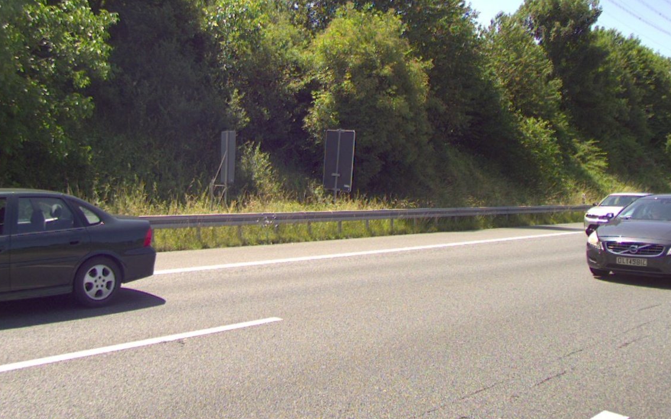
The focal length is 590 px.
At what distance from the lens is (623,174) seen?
172 feet

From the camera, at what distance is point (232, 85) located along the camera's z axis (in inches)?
917

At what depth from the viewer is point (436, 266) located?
11.6 meters

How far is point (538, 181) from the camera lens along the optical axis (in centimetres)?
3664

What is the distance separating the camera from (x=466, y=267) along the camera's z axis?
1160 cm

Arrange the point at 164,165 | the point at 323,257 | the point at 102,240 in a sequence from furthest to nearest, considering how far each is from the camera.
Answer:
1. the point at 164,165
2. the point at 323,257
3. the point at 102,240

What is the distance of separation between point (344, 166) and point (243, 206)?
396cm

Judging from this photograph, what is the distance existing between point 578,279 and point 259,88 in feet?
56.7

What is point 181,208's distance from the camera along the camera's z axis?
688 inches

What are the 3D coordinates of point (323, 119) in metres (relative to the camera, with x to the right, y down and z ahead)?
(-0.56, -3.62, 24.67)

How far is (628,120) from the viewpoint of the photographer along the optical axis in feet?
198

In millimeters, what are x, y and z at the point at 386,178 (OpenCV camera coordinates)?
(2177, -1360, 26662)

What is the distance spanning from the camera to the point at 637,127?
6089 cm

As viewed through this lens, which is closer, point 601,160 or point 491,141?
point 491,141

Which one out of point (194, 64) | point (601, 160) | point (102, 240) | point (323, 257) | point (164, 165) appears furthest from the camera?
point (601, 160)

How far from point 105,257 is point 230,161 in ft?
45.9

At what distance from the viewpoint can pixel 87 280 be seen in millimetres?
6752

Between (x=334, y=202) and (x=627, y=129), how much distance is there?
160 feet

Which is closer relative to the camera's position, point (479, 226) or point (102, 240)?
point (102, 240)

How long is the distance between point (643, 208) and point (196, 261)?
880 centimetres

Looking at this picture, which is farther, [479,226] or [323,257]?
[479,226]

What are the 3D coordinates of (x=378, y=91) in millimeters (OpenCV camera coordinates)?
(1652, -4519, 23682)

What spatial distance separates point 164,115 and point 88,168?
139 inches
